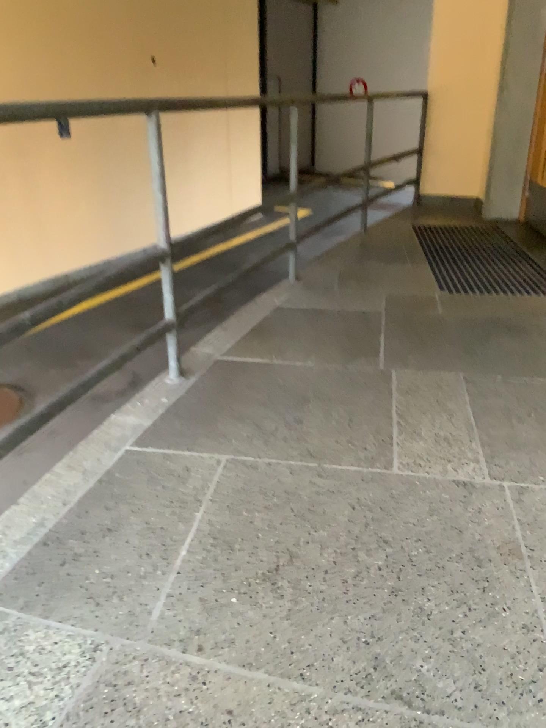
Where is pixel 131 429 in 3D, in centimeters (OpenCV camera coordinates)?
(-43, 23, 188)

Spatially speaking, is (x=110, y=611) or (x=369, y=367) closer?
(x=110, y=611)

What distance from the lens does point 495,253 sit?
392 centimetres

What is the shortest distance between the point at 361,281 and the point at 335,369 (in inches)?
47.5

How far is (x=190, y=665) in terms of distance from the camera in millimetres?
1104

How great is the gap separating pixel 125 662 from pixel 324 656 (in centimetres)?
36

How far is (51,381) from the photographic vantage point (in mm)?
4457

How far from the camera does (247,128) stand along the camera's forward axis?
2484mm

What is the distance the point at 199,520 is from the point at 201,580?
20 cm

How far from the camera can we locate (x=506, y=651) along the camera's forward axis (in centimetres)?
112

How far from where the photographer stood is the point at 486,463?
169 centimetres

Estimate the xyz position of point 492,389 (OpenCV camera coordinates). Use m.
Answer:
(0.76, 0.12, 2.11)

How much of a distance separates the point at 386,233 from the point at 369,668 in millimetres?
3474

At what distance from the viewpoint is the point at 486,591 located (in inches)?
49.4

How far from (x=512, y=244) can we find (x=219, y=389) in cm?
280

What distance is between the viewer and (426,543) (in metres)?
1.40

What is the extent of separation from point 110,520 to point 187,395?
0.66 m

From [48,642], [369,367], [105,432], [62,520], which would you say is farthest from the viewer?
[369,367]

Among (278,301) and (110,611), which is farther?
(278,301)

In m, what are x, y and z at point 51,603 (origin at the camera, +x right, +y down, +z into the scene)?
(-0.45, 0.50, 1.24)

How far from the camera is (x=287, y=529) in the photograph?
4.75 ft

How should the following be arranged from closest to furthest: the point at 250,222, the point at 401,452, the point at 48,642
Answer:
the point at 48,642, the point at 401,452, the point at 250,222
